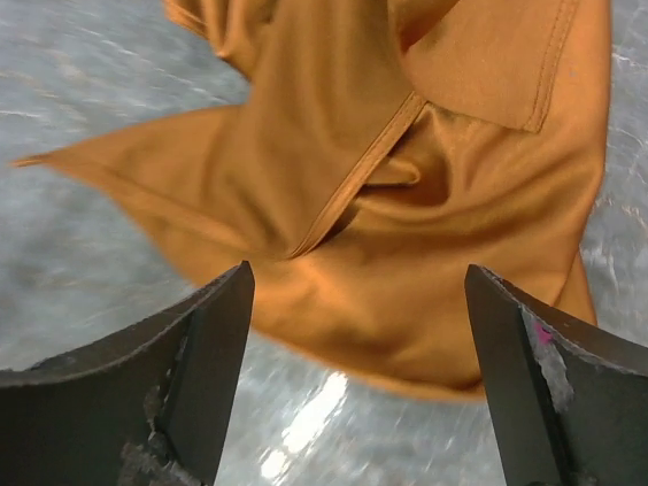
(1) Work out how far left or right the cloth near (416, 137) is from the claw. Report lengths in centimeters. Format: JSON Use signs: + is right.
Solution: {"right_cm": 2.5}
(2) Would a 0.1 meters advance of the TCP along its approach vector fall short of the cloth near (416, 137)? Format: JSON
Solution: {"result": false}
